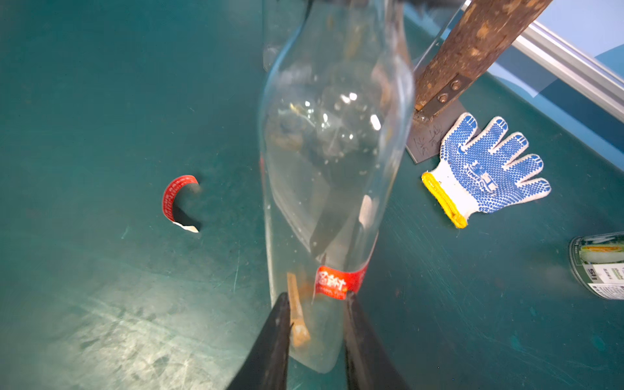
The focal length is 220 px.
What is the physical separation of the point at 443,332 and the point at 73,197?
395mm

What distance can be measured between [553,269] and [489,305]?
0.406 ft

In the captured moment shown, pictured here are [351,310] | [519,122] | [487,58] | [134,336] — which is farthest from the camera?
[519,122]

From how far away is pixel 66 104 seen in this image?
24.2 cm

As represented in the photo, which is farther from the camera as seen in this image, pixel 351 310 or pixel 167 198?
pixel 167 198

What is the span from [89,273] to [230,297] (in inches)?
4.80

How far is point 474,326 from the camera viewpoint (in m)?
0.24

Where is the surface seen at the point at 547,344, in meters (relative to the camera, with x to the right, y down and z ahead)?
(0.269, 0.175, 0.251)

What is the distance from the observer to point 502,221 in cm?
30.4

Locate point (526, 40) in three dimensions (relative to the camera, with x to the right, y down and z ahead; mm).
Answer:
(334, -205, 338)

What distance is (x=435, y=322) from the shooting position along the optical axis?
23.5 cm

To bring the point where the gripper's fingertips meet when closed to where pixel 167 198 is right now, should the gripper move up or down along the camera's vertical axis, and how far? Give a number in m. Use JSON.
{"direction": "up", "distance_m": 0.036}

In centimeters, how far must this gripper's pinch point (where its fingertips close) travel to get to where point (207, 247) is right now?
16.2

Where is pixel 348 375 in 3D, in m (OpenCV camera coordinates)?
(0.015, 0.072, 0.088)

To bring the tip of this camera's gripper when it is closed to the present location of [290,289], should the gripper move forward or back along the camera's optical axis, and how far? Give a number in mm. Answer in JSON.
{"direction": "forward", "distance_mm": 123}

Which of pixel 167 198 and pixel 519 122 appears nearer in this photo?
pixel 167 198

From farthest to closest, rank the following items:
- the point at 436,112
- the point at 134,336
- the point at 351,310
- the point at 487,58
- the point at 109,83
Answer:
the point at 436,112
the point at 109,83
the point at 487,58
the point at 134,336
the point at 351,310

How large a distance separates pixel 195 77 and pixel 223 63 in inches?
1.68

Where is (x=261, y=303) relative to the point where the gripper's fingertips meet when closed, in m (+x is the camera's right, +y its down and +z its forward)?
(-0.050, 0.058, 0.114)

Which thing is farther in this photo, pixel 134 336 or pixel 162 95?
pixel 162 95

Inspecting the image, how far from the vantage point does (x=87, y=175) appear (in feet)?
0.72

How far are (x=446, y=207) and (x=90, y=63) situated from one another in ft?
1.56

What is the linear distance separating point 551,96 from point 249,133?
0.53 metres

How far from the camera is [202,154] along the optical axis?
0.25m

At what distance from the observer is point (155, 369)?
17.7 cm

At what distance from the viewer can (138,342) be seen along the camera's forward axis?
0.18m

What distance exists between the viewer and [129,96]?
0.859 ft
